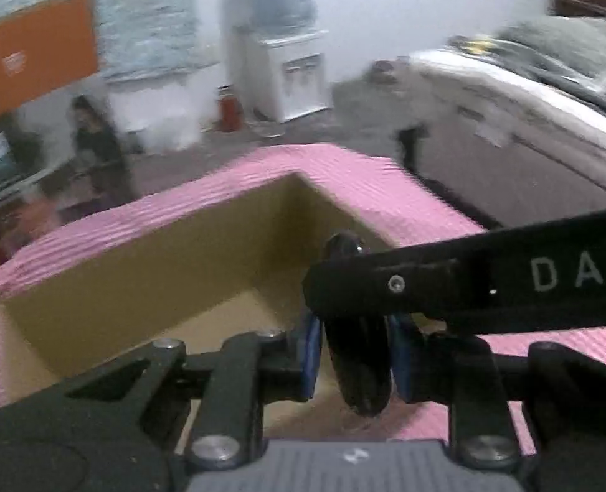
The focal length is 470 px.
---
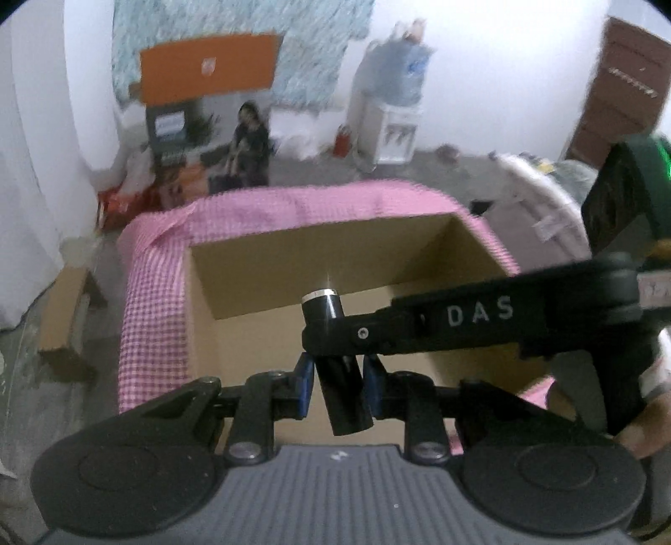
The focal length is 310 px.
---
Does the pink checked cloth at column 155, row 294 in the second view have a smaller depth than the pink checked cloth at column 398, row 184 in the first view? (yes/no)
Yes
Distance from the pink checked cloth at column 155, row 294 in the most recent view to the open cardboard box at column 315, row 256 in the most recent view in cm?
21.7 cm
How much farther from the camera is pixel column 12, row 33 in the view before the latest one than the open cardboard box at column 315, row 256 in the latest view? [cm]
52.6 cm
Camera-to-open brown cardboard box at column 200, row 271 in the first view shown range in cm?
43.9 cm
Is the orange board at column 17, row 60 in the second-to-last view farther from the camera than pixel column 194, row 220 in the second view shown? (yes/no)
Yes
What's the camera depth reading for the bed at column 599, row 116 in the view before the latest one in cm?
58.8 cm
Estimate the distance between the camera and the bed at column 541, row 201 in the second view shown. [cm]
61.5 cm
